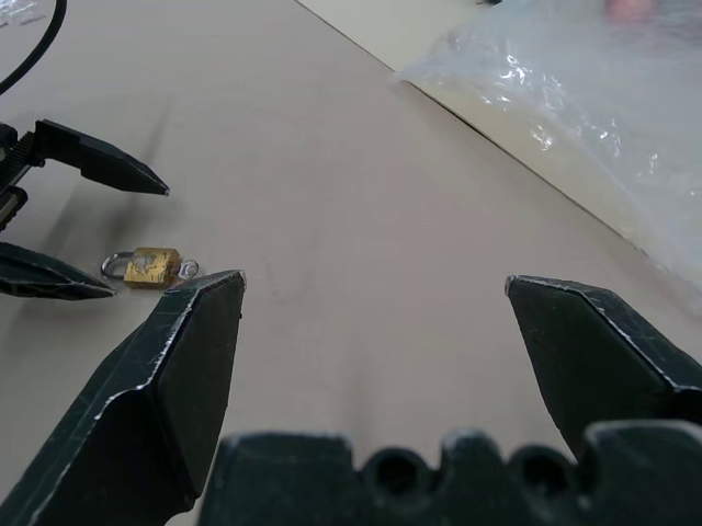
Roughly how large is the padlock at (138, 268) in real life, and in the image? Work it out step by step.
Physical span ≈ 5.3 cm
Edges: (101, 268), (197, 268)
Apparent span = 197 − 101 = 96 px
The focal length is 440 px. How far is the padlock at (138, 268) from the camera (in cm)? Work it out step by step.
Distance from the camera = focal length × physical span ÷ apparent span = 440 × 5.3 ÷ 96 = 24.3 cm
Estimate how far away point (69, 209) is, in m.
0.267
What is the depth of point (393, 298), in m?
0.224
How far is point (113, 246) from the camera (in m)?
0.248
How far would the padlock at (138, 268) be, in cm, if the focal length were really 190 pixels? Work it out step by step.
Distance from the camera = focal length × physical span ÷ apparent span = 190 × 5.3 ÷ 96 = 10.5 cm
